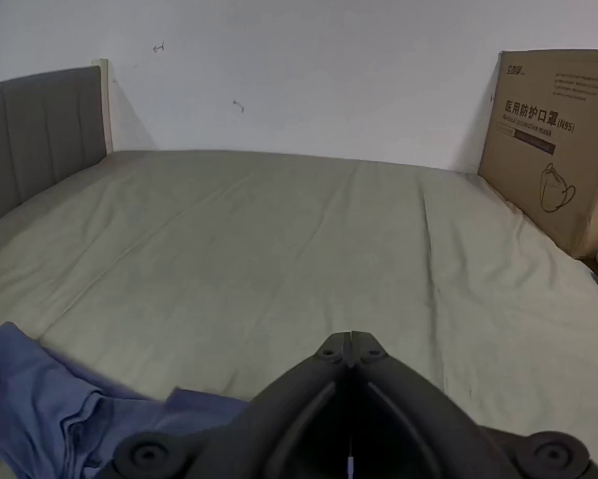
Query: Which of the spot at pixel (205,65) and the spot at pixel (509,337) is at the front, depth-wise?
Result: I'd say the spot at pixel (509,337).
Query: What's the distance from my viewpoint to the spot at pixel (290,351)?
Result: 31.7 cm, roughly.
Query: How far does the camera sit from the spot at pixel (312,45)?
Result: Roughly 82.3 cm from the viewpoint.
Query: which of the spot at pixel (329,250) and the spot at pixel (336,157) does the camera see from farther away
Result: Looks like the spot at pixel (336,157).
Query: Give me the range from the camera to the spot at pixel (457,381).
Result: 26.7 cm or so.
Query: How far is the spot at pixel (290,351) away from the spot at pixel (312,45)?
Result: roughly 90.9 cm
